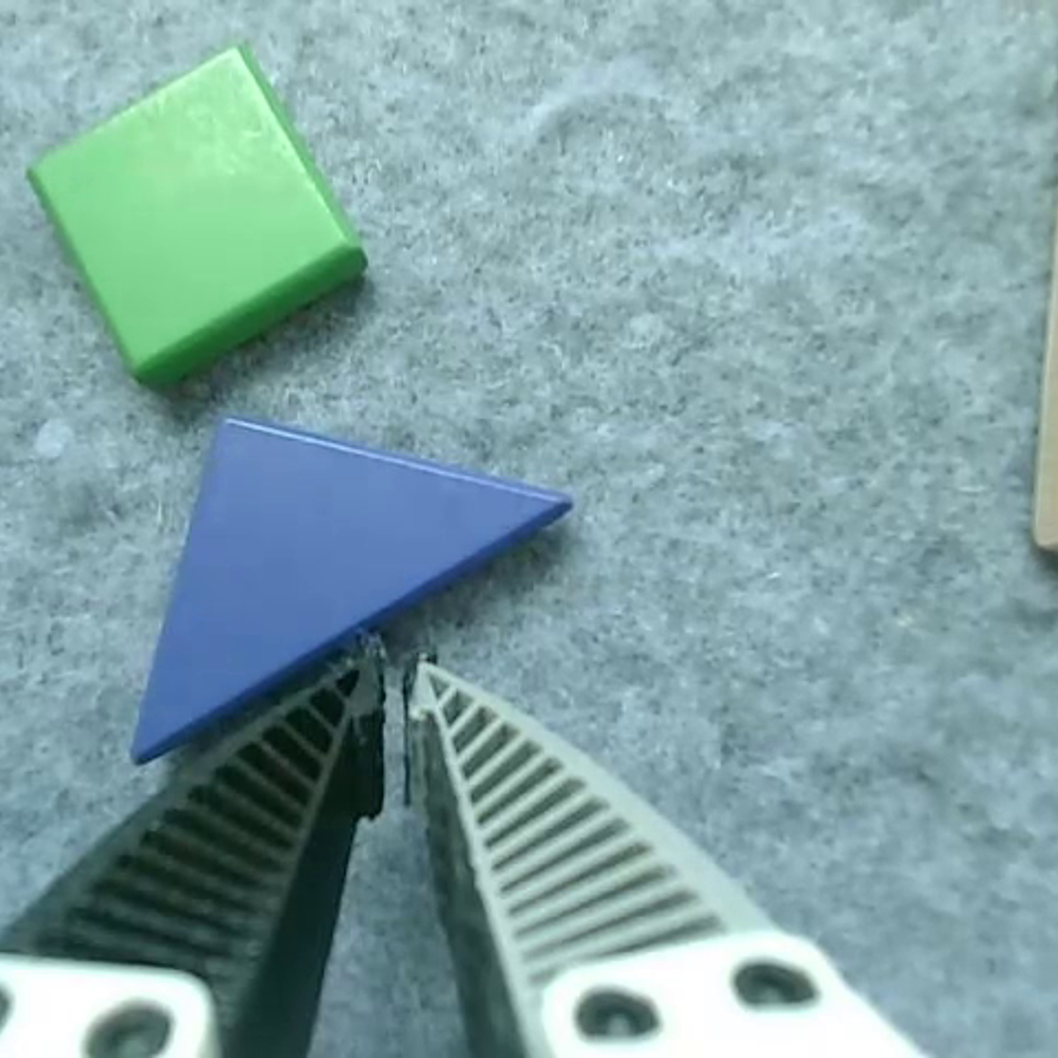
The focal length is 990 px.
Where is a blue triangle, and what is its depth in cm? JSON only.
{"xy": [318, 563], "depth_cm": 12.7}
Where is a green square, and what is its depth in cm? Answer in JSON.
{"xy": [199, 210], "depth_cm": 13.4}
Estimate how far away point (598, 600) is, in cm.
13.3
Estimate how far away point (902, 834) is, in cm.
12.6
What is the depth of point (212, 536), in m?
0.129
